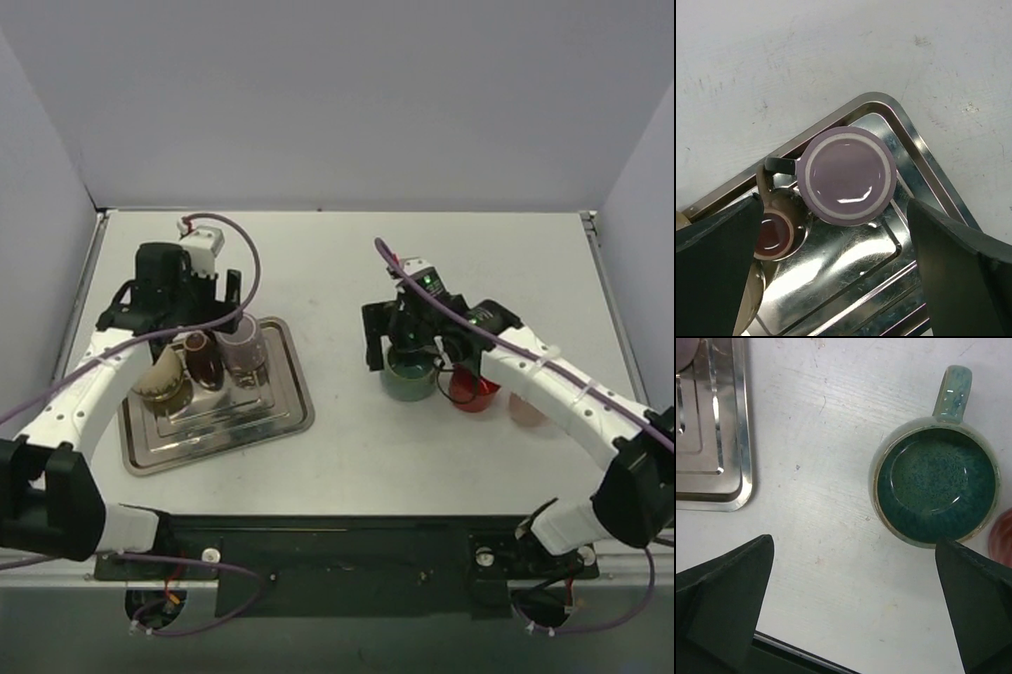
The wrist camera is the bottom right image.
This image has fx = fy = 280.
Ignoring sideways offset, the green mug at pixel (934, 487) is ahead of the fingertips along the approach axis by 107 mm.
Measured left/right from the fingertips, the green mug at pixel (934, 487) sits 76 mm right.
